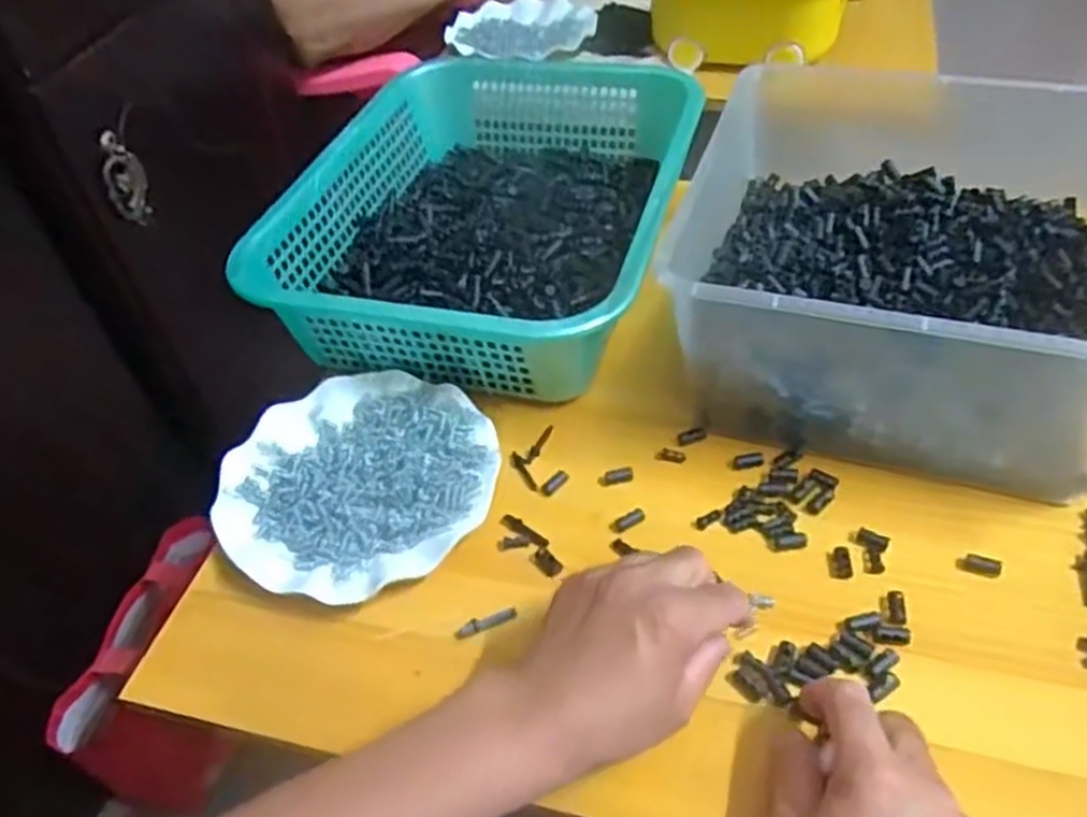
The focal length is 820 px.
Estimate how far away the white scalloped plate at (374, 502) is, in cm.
55.4
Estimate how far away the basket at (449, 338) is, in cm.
69.9
